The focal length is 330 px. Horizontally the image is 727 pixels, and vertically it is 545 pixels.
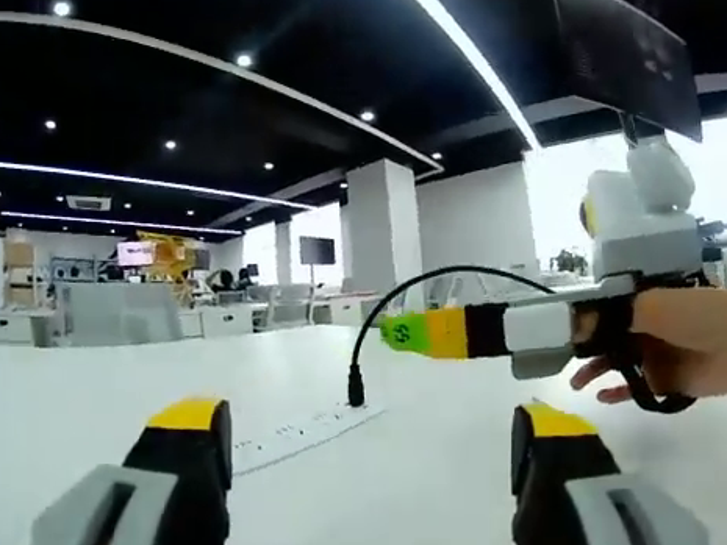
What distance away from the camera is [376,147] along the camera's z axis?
4.224 meters

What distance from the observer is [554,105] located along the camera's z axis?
3103 mm

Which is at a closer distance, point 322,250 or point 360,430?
point 360,430

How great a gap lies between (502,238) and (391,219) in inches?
73.30

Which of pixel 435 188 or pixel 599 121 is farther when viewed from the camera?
pixel 435 188

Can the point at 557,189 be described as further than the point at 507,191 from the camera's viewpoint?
No

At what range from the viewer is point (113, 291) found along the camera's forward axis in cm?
95.2

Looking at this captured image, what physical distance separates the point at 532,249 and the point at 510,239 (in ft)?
1.266

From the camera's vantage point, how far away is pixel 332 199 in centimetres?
585.3

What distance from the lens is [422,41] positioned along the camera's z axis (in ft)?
7.526

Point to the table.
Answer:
(42, 411)

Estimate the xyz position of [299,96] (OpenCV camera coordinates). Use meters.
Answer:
(-0.597, -1.620, 2.702)

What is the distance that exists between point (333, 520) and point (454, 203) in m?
5.526

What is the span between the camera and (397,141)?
3.927 m

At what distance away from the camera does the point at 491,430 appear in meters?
0.238

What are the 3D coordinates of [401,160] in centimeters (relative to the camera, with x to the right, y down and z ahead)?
(55.8, -165.5, 466.8)

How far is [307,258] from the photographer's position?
3917 mm

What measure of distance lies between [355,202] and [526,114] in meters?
2.583
